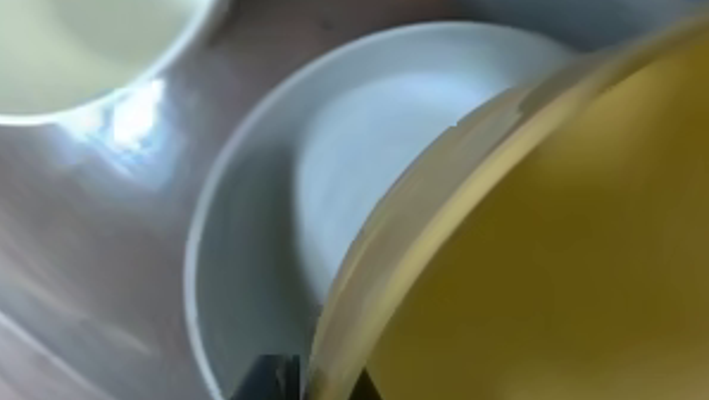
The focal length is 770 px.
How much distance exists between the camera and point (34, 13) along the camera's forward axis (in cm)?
19.6

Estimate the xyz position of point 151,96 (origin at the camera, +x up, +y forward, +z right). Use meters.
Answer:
(0.030, 0.217, -0.059)

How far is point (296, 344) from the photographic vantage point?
0.229 m

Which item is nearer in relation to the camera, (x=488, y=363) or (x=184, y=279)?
(x=488, y=363)

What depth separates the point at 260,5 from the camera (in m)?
0.215

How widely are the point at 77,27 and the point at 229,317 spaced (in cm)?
9.3

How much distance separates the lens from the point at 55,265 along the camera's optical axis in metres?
0.223

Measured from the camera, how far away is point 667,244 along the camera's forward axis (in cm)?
12.9

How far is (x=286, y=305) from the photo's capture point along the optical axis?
0.749 ft

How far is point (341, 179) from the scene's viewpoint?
0.224 metres

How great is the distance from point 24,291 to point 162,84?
2.91 inches

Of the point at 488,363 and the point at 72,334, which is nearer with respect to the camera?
the point at 488,363

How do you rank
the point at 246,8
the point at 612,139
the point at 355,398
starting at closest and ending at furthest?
1. the point at 355,398
2. the point at 612,139
3. the point at 246,8

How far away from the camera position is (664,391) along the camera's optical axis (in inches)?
5.35

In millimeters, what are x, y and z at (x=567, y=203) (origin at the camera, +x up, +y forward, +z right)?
(0, 124, 33)

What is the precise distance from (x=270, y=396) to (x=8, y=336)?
17.5 centimetres

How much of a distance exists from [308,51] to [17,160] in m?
0.090

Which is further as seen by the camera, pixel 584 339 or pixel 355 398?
pixel 584 339

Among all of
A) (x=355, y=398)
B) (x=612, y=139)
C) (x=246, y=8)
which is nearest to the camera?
(x=355, y=398)

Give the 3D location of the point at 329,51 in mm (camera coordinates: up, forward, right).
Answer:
(42, 218, -7)

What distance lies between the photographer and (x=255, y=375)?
0.086 metres

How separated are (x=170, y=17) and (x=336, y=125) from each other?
56mm

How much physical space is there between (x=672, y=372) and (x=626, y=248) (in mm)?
24
